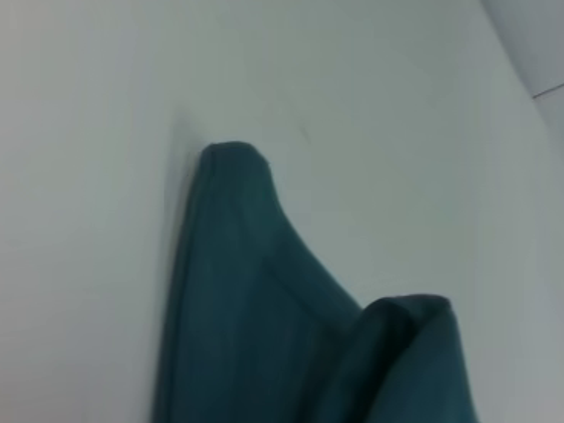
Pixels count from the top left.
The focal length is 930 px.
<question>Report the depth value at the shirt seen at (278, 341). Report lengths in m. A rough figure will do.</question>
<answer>roughly 0.26 meters</answer>
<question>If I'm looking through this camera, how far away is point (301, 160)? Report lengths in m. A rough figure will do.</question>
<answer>roughly 0.33 meters</answer>
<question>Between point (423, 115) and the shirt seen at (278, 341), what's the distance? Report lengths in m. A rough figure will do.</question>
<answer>roughly 0.30 meters</answer>
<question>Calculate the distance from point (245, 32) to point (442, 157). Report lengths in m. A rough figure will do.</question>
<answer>roughly 0.22 meters</answer>
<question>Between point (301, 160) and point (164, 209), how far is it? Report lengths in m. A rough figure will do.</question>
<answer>roughly 0.10 meters</answer>
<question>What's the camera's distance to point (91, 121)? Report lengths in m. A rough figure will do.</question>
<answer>roughly 0.22 meters</answer>
